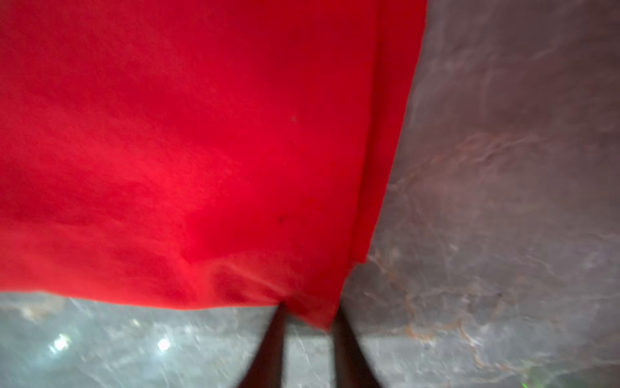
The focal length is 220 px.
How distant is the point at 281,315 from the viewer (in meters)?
0.09

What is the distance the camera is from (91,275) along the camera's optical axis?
0.08m

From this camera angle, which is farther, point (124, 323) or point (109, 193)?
point (124, 323)

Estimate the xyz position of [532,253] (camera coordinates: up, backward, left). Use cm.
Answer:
(-2.3, -8.4, -8.8)

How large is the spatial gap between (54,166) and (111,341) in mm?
85

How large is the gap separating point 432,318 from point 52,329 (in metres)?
0.17

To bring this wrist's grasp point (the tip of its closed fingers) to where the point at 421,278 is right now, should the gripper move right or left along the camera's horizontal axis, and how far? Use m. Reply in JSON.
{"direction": "right", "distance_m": 0.049}

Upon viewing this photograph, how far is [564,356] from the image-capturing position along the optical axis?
0.337 ft

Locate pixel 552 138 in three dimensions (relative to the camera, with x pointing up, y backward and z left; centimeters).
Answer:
(1.5, -7.0, -7.9)

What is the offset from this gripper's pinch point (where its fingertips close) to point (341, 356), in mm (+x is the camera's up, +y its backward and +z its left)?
(0, 24, -13)

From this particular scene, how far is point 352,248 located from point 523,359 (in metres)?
0.10

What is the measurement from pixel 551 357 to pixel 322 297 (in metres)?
0.11

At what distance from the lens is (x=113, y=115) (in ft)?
0.20

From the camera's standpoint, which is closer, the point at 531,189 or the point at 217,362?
the point at 531,189

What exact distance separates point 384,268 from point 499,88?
0.07 metres

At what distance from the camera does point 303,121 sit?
6.4 cm

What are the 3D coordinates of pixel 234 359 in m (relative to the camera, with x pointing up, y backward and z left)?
(-0.077, -0.106, 0.034)

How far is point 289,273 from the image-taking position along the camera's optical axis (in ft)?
0.28

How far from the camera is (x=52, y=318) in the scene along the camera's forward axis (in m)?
0.10

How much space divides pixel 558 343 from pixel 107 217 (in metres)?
0.19

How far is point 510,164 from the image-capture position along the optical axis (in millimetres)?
73

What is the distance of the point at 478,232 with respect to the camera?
8.2 cm

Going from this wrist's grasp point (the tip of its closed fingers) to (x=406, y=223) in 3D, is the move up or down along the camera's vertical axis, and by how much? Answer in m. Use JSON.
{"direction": "up", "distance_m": 0.038}

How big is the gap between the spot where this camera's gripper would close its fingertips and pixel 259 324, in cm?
2.1
